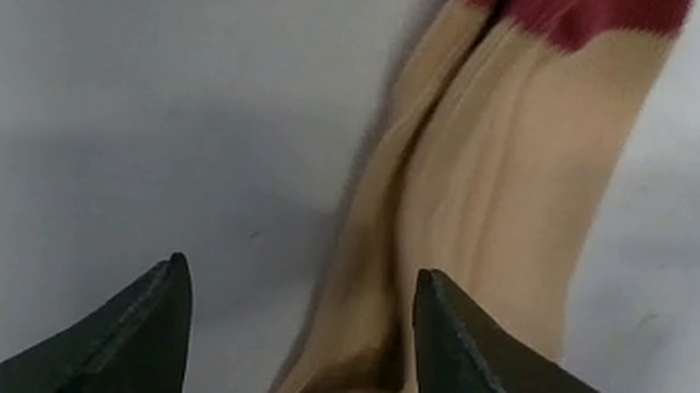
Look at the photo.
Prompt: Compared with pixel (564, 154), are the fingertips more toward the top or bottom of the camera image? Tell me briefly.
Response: The fingertips are nearer the bottom of the camera image than pixel (564, 154).

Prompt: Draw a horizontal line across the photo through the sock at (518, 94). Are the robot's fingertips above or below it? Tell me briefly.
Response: In the photo, the robot's fingertips are below the sock at (518, 94).

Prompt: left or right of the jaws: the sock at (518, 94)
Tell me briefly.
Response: Aligning the TCP with the sock at (518, 94) requires a shift to the right.

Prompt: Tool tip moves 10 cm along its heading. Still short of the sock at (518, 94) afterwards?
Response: No

